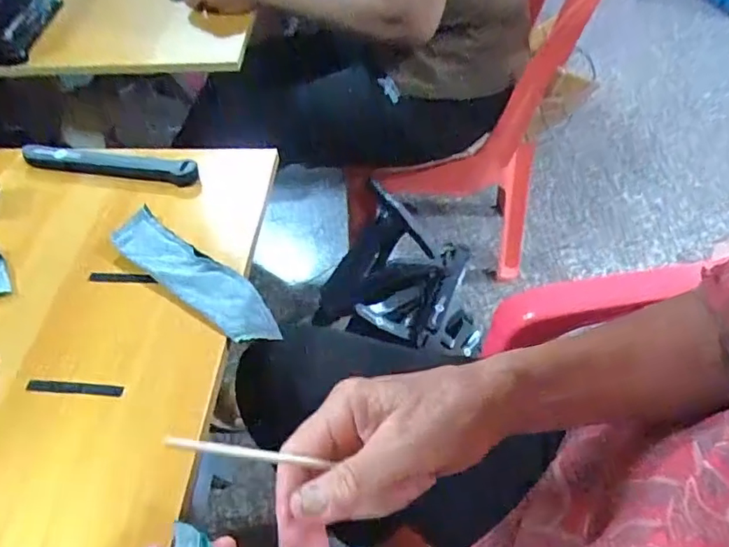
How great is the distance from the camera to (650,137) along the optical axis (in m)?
1.532

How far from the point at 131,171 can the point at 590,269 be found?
97.7 cm

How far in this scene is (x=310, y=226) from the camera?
136.7 cm

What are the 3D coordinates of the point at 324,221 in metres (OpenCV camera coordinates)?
(-0.096, -0.127, 1.330)

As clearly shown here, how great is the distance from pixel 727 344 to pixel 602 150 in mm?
1266

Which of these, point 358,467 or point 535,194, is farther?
point 535,194

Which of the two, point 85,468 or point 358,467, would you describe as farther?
point 85,468

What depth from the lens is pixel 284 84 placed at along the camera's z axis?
0.889m

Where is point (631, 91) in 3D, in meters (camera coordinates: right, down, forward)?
(0.822, -0.559, 1.688)

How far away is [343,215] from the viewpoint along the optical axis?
4.294ft

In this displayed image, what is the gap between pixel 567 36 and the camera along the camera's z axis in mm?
797

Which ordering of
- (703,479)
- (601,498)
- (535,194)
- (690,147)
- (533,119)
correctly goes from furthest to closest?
(690,147) > (535,194) > (533,119) > (601,498) > (703,479)

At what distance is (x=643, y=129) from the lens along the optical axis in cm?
156.8

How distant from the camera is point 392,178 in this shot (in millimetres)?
920

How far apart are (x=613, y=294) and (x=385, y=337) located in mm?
420

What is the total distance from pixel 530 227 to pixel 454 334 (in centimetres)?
48.6

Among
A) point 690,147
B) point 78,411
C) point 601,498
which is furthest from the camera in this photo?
point 690,147

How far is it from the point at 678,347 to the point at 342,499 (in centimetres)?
24.5

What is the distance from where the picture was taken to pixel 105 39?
2.796 ft

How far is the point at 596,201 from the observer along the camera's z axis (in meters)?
1.322

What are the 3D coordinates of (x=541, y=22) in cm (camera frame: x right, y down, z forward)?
(32.0, -45.2, 98.9)

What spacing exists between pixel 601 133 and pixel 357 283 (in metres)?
0.980
